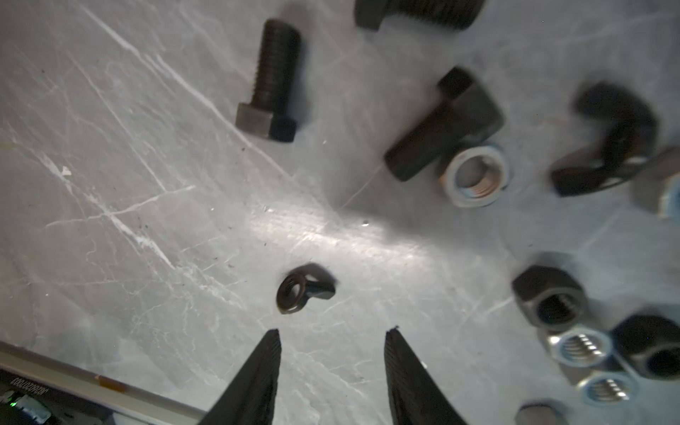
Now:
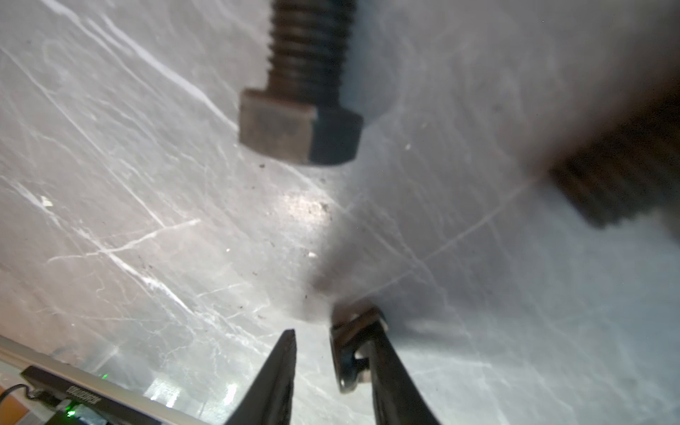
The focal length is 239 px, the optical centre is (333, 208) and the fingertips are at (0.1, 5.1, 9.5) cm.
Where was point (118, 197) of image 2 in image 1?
[133, 168]
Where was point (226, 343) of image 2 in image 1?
[198, 295]
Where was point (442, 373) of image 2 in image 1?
[354, 301]
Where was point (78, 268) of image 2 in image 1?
[75, 232]
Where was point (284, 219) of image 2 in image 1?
[254, 185]
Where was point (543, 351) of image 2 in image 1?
[406, 273]
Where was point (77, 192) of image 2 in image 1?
[98, 163]
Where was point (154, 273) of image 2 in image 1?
[148, 232]
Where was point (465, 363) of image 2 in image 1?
[367, 290]
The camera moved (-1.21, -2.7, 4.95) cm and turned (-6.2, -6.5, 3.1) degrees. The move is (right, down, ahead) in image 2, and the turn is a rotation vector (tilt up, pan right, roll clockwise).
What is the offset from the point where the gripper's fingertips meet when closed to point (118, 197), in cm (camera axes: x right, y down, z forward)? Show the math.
Same point in image 1: (133, 168)
Lens distortion: small
With the camera's turn undone = (133, 168) rotated by (6.2, 6.5, -3.1) degrees = (169, 155)
Disparity in x = 169 − 118 = 51 px
Pixels from centre = 169 − 333 = -164 px
Depth = (focal length × move right − pixels from centre × move ahead) ÷ disparity = (239 × (-1.21) − (-164) × 4.95) ÷ 51 = (-289.19 − (-811.8)) ÷ 51 = 522.61 ÷ 51 = 10.2 cm
Right of the camera = (x − centre x) × depth ÷ focal length = (118 − 333) × 10.2 ÷ 239 = -9.2 cm
Down from the camera = (y − centre y) × depth ÷ focal length = (197 − 208) × 10.2 ÷ 239 = -0.5 cm
From the fingertips = (right, down, depth) − fingertips = (-9.2, -0.5, 10.2) − (0.1, 5.1, 9.5) = (-9.3, -5.6, 0.7) cm
Between the fingers? no
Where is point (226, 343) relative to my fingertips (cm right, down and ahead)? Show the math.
Same point in image 1: (198, 295)
Lens distortion: small
With the camera's turn undone = (198, 295) rotated by (6.2, 6.5, -3.1) degrees = (239, 269)
Disparity in y = 269 − 343 = -74 px
Pixels from centre = 269 − 208 = 61 px
Depth = (focal length × move down − pixels from centre × move ahead) ÷ disparity = (239 × (-2.7) − 61 × 4.95) ÷ (-74) = (-645.3 − 301.95) ÷ (-74) = -947.25 ÷ (-74) = 12.8 cm
Right of the camera ≈ -5.8 cm
Down from the camera ≈ 6.8 cm
From the fingertips = (right, down, depth) − fingertips = (-5.8, 6.8, 12.8) − (0.1, 5.1, 9.5) = (-5.9, 1.7, 3.3) cm
Between the fingers? no
